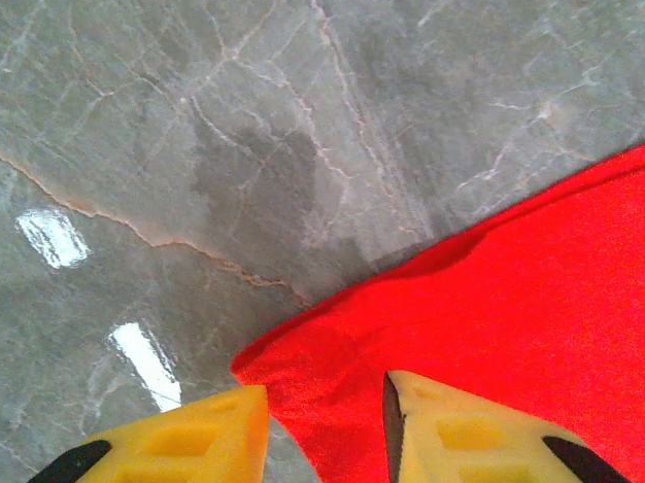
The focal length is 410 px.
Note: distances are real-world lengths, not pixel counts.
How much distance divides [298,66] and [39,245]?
7.4cm

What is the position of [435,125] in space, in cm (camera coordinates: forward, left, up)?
(10.4, -2.9, 3.0)

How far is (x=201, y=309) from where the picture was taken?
10.2 centimetres

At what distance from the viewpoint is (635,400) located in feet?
0.416

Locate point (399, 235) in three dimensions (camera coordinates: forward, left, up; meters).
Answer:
(0.107, -0.020, 0.002)

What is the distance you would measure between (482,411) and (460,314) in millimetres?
42

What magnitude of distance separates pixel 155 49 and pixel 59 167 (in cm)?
3.5

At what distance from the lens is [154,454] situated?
6.6 cm

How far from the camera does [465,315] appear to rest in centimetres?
11.2

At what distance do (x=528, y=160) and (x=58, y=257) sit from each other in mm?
122

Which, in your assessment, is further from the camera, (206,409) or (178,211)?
(178,211)

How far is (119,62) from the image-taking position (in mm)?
90

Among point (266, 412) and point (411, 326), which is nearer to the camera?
point (266, 412)

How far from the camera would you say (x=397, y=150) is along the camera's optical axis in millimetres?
104

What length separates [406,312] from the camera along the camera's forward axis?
109mm

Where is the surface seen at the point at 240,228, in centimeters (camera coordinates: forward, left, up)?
(10.0, 2.0, 0.3)

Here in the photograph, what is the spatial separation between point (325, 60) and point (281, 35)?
12 millimetres

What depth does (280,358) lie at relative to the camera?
0.342 feet

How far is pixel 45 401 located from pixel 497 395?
0.122 metres

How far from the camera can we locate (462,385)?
0.378 ft

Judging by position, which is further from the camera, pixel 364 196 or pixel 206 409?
pixel 364 196
